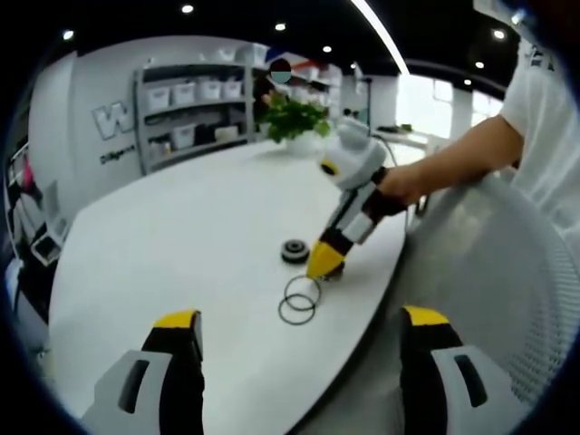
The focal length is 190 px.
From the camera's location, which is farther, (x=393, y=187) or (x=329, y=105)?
(x=329, y=105)

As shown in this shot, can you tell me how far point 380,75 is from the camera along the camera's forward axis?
3.736 meters

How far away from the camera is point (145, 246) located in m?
0.310

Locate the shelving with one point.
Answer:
(195, 109)

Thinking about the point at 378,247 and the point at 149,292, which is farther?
the point at 378,247

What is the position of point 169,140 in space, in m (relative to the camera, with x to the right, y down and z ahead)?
(-1.641, -1.056, 1.929)

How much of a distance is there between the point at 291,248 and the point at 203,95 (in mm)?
2278

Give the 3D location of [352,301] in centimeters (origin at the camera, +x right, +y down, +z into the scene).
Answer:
(7.0, 9.9, 22.2)

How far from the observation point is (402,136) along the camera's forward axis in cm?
277.1

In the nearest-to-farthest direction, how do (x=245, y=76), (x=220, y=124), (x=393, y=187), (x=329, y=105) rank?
(x=393, y=187) → (x=245, y=76) → (x=220, y=124) → (x=329, y=105)

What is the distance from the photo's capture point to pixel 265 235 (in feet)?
1.140

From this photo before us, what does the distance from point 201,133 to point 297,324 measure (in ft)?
8.282

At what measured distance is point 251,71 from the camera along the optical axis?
205.5 centimetres

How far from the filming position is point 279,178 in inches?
24.50

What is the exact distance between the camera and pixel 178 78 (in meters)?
1.657

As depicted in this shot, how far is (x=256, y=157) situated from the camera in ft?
3.029

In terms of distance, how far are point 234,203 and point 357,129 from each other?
1.176ft

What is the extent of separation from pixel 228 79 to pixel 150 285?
10.076ft
